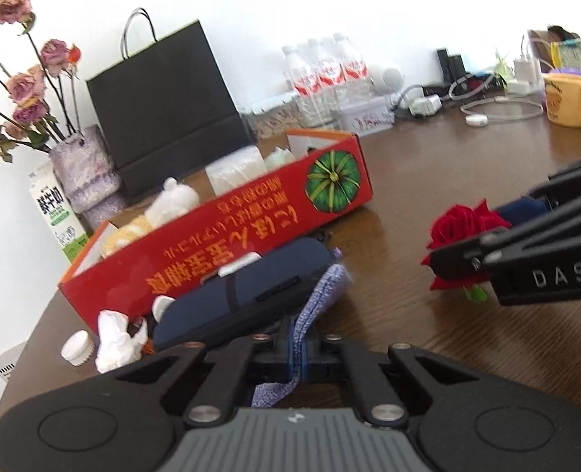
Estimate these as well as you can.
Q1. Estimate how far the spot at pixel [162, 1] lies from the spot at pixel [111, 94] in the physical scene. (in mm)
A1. 256

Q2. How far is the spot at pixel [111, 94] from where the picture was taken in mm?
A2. 476

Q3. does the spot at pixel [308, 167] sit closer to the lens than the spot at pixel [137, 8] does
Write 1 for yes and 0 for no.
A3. 1

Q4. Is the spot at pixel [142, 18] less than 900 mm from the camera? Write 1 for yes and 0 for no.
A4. 1

